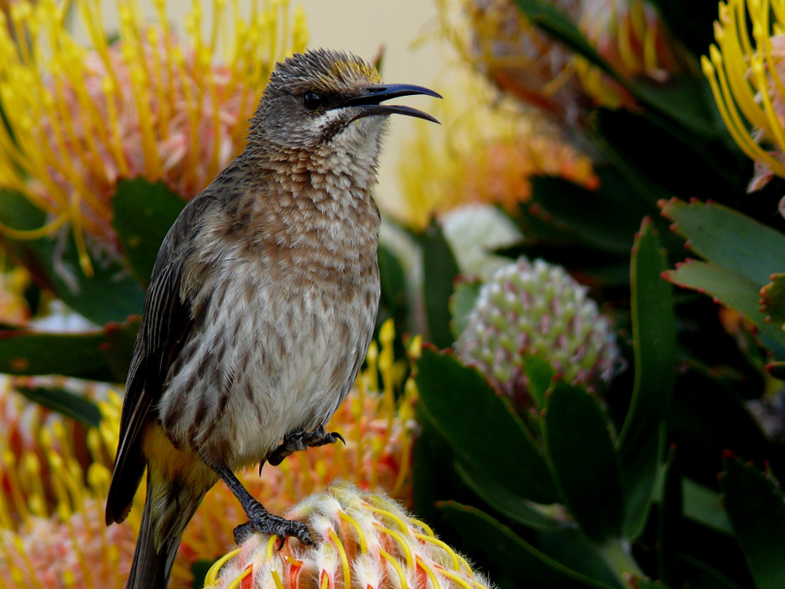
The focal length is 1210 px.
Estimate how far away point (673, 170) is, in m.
0.380
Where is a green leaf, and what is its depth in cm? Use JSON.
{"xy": [648, 378], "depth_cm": 32.3}
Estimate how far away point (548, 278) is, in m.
0.373
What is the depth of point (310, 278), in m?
0.338
